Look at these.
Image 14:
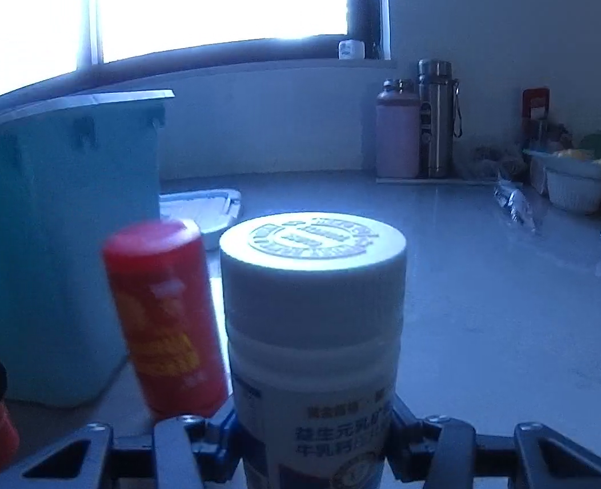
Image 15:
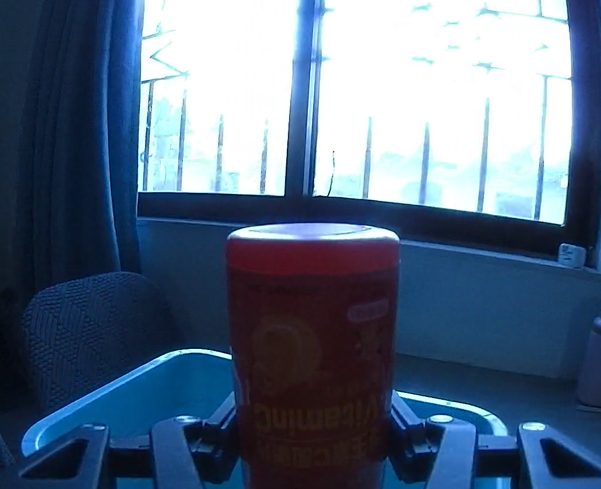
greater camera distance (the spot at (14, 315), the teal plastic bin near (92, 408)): spot at (14, 315)
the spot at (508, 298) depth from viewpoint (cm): 78.5
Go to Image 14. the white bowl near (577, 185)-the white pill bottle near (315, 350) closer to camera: white pill bottle
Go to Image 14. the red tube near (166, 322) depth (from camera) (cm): 18.4
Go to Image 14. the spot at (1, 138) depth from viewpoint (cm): 15.3
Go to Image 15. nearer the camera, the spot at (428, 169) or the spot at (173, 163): spot at (428, 169)
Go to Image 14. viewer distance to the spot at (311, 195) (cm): 69.0
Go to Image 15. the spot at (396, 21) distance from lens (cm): 97.3
